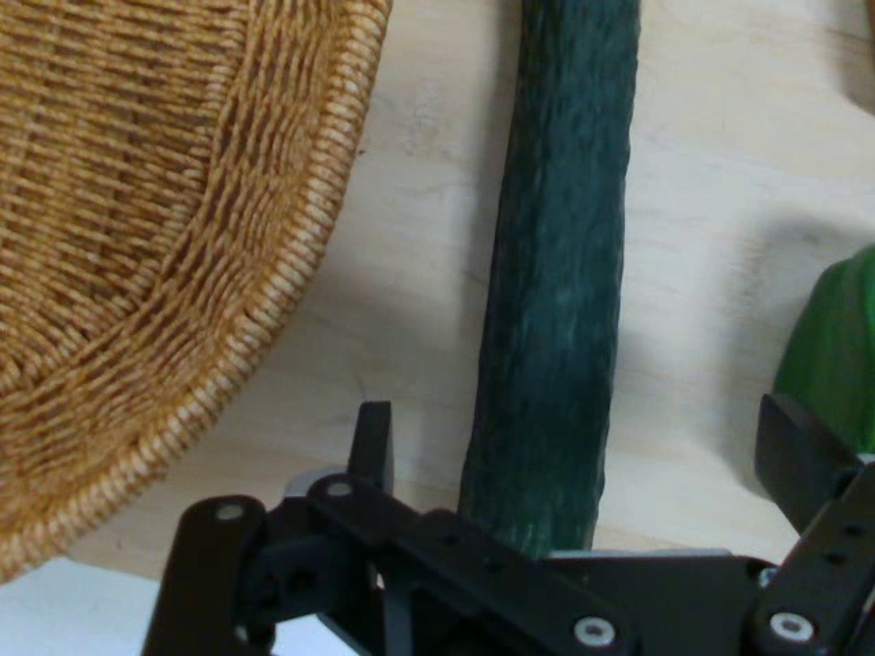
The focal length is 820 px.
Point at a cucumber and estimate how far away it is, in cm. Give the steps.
Position in the image: (553, 315)
Edges: (491, 268), (622, 282)
Size in pixels = √((622 - 491)² + (282 - 268)²) = 132 px
Physical size ≈ 3.6 cm
Depth = focal length · physical size / size in pixels = 820 · 3.6 / 132 = 22.4 cm
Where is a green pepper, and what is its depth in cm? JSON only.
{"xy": [834, 357], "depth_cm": 22.2}
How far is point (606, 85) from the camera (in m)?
0.228
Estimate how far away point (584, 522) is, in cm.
22.0
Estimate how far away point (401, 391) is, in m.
0.251
